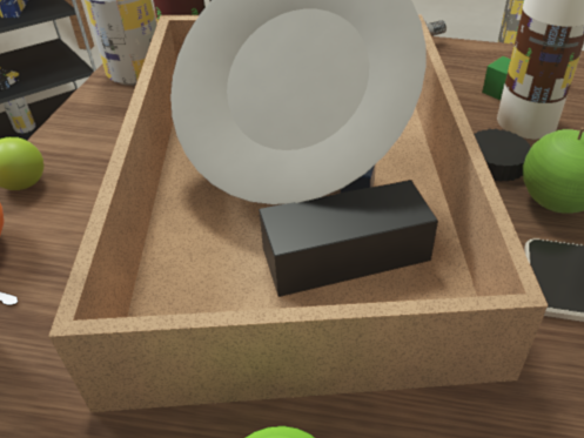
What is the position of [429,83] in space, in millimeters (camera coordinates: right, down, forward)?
(127, -124, 519)

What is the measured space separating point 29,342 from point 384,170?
30.1cm

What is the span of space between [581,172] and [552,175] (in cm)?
2.1

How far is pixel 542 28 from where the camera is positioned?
18.63 inches

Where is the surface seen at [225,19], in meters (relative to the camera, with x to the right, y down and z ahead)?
(-0.053, -0.163, 0.481)

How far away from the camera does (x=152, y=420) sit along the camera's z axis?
1.143 feet

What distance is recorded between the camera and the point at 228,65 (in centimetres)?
47.7

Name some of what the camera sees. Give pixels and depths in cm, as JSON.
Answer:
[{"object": "cap", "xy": [503, 153], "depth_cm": 49.7}, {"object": "plate", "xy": [299, 76], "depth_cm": 45.1}, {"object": "jar", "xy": [119, 15], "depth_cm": 57.8}]

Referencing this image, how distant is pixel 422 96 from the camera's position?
55.0cm

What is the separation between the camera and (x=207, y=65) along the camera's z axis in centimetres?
47.9

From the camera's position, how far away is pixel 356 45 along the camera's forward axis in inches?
17.22

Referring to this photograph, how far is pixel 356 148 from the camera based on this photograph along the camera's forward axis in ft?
1.345

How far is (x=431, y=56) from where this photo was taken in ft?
1.681
